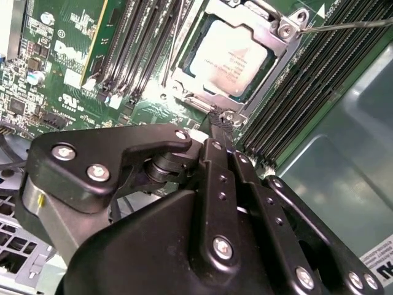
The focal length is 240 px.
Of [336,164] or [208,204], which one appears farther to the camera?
[336,164]

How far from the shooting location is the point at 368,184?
0.447 ft

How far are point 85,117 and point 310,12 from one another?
183mm

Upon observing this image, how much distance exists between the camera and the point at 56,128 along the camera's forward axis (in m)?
0.208

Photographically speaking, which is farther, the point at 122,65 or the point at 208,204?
the point at 122,65

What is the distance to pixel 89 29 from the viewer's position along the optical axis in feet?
0.547

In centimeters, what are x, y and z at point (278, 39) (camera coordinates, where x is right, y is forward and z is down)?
(5.5, 15.9, -7.0)

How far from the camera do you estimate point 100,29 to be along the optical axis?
139 millimetres

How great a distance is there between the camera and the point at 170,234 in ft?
0.222

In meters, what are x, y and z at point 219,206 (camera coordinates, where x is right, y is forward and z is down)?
(0.008, 0.077, 0.019)

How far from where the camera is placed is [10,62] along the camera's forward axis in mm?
180

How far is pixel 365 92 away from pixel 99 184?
187 mm

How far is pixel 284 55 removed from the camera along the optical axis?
169 millimetres

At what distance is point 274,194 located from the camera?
102mm

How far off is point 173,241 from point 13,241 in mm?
211

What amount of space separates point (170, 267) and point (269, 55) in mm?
151

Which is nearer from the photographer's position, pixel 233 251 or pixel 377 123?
pixel 233 251
